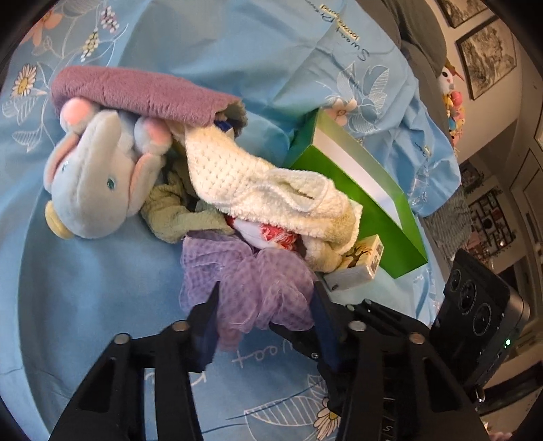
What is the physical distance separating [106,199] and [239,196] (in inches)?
3.10

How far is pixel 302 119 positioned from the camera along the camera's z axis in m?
0.327

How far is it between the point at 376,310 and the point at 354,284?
47mm

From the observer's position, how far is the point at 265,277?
109mm

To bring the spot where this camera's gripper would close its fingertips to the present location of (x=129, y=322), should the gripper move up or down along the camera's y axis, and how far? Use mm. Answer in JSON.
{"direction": "down", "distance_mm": 23}

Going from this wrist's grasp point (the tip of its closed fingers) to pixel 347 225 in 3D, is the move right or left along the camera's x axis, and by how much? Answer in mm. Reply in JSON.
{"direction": "right", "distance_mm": 62}

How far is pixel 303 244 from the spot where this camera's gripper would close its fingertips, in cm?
5.1

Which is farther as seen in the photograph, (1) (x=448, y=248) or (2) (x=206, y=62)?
(1) (x=448, y=248)

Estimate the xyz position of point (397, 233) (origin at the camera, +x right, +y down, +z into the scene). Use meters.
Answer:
(0.173, 0.003, 0.243)

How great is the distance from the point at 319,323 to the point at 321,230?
0.070 m

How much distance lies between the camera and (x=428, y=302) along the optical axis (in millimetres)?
417

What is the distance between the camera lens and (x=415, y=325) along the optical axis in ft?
0.428

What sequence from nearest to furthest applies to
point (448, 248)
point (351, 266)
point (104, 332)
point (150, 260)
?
1. point (104, 332)
2. point (150, 260)
3. point (351, 266)
4. point (448, 248)

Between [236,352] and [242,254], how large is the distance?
73 millimetres

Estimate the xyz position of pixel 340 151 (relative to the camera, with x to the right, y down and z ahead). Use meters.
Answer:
(0.140, -0.159, 0.377)

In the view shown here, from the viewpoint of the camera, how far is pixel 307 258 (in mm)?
166

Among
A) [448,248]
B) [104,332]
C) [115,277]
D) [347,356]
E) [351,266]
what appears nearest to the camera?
[347,356]

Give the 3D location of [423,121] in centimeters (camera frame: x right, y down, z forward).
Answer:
(48.4, -34.6, 45.5)

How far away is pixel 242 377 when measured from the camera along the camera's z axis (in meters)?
0.122

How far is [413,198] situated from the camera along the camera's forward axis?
755mm

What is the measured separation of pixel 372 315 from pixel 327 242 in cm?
7.5

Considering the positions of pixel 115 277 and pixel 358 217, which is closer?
pixel 115 277

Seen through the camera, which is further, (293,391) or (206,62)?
(206,62)

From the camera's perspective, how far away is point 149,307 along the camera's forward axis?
0.374 ft

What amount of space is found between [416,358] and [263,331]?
0.390ft

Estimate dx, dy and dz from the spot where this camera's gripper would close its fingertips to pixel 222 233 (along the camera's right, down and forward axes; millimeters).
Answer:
(-31, -33, 8)

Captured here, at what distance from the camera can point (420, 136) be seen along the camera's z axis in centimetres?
46.6
